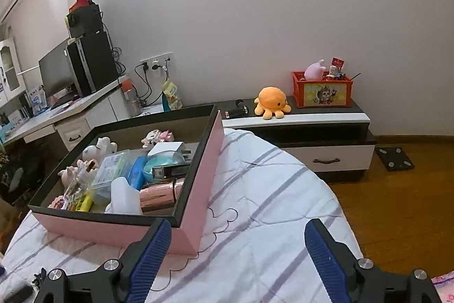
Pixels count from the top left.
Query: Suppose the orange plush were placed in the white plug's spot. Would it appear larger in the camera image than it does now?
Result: Yes
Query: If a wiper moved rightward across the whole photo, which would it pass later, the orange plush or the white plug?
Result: The orange plush
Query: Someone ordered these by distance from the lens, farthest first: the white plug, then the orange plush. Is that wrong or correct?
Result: Wrong
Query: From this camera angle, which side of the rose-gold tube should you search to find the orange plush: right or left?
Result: Right
